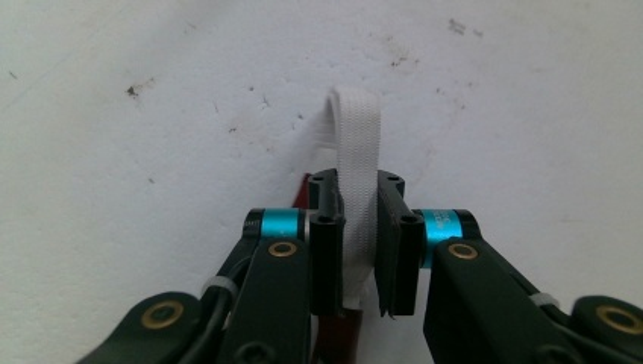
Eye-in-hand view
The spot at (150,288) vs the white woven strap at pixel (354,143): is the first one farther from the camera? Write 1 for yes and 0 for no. 1
